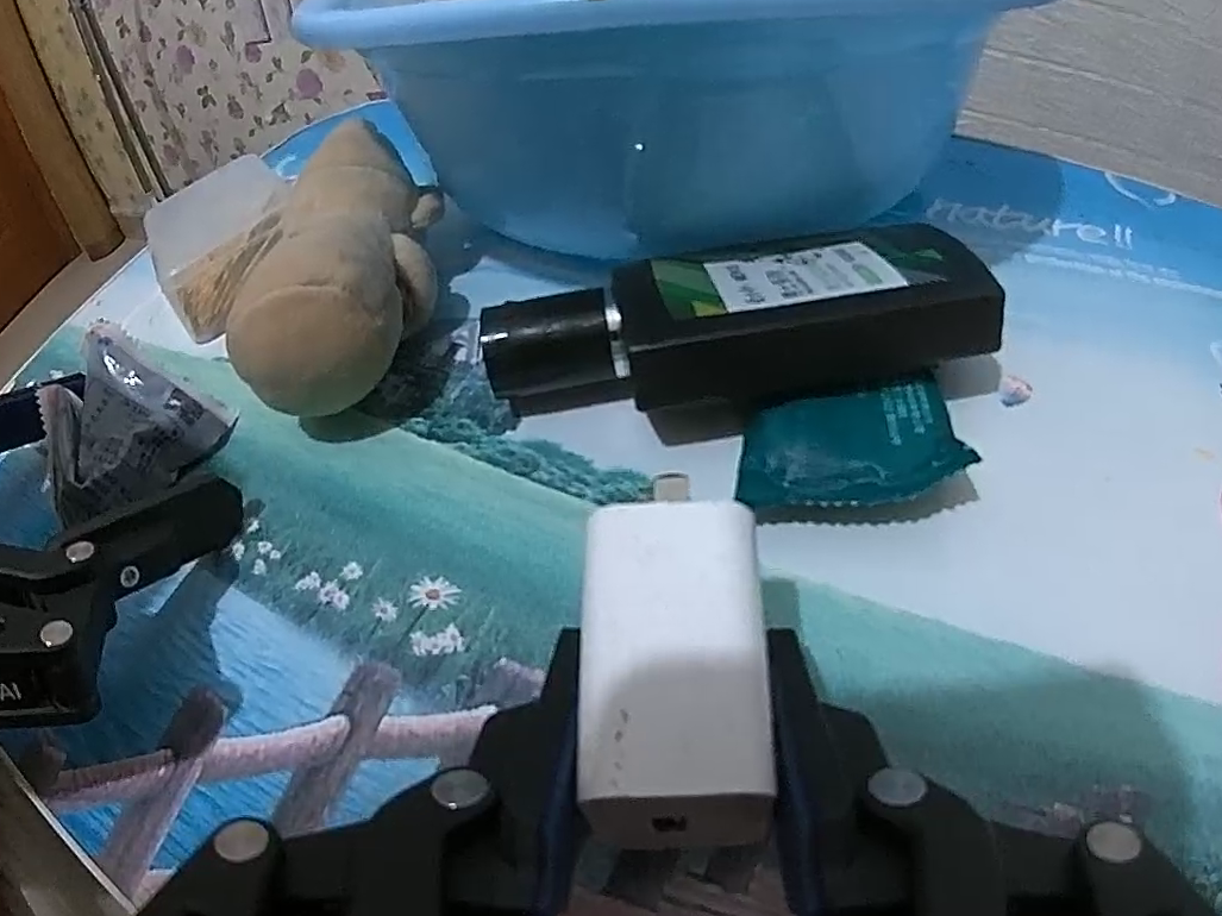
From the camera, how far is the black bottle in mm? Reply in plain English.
I'd estimate 149 millimetres.

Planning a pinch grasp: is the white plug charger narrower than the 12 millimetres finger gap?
no

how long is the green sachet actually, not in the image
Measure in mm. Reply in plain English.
It's about 49 millimetres long.

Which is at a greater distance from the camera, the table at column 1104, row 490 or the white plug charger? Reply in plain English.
Farther: the table

